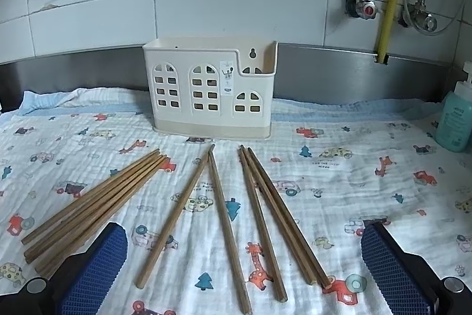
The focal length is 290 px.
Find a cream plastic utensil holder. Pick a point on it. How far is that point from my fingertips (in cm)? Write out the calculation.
Where the fingertips would meet: pixel (243, 224), depth ≈ 12.9 cm
Cream plastic utensil holder: pixel (212, 87), depth ≈ 40.7 cm
Ahead = object depth − fingertip depth = 40.7 − 12.9 = 27.8 cm
Right of the fingertips ≈ -4.2 cm
Down from the fingertips ≈ -11.6 cm
Distance = √(ahead² + right² + down²) = √(27.8² + (-4.2)² + (-11.6)²) = 30.4 cm
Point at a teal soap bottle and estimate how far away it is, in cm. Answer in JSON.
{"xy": [460, 105], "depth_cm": 39.3}
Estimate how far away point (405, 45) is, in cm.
51.7
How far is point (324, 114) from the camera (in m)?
0.522
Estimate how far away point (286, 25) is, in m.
0.520
